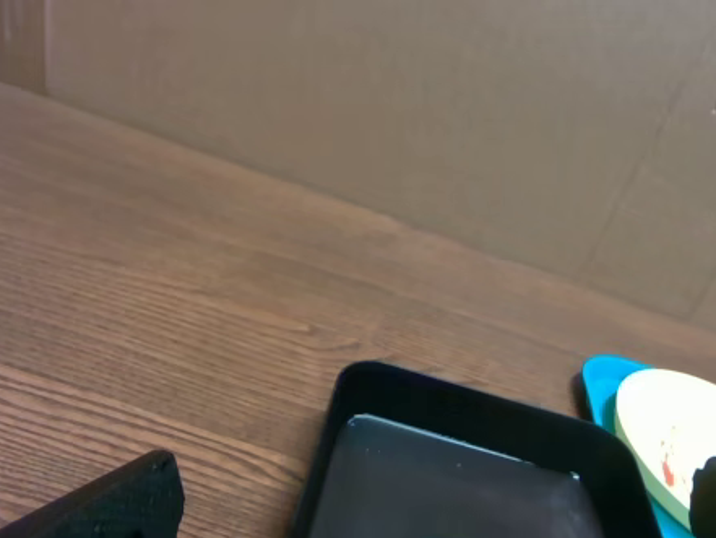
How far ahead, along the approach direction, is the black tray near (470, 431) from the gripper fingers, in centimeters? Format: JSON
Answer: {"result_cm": 19.4}
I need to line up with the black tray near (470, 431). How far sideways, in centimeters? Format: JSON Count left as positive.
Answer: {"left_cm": -2.0}
